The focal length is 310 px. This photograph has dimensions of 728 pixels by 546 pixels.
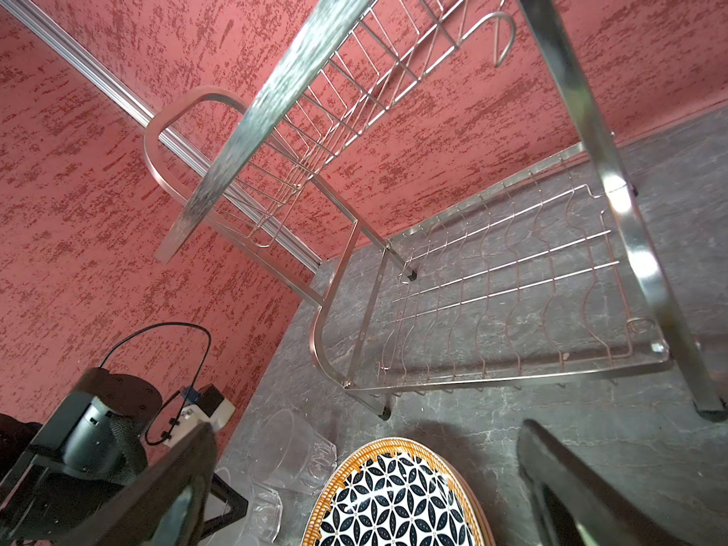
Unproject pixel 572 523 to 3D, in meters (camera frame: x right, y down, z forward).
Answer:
(0.052, 0.059, 0.079)

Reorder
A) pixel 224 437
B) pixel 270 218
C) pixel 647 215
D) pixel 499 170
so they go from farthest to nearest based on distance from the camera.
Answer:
1. pixel 270 218
2. pixel 224 437
3. pixel 499 170
4. pixel 647 215

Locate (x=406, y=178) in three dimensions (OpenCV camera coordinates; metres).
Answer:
(0.084, -0.178, 0.612)

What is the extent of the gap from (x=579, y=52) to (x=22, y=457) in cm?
66.7

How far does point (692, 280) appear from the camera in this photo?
0.272m

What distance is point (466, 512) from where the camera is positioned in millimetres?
252

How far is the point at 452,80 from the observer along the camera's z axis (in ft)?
1.451

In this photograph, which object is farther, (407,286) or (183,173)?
(183,173)

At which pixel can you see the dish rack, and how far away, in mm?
[497,292], 410 mm

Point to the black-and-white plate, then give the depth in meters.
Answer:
(393,501), 0.323 meters

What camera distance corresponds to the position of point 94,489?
0.270m

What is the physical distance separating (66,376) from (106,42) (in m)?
0.633

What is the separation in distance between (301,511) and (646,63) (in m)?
0.687

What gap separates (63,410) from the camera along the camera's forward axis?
9.96 inches

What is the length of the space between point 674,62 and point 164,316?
94.4cm

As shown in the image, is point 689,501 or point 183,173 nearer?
point 689,501

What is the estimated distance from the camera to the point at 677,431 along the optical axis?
0.228 meters

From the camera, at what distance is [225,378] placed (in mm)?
771

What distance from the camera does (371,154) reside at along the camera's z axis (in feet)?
1.957
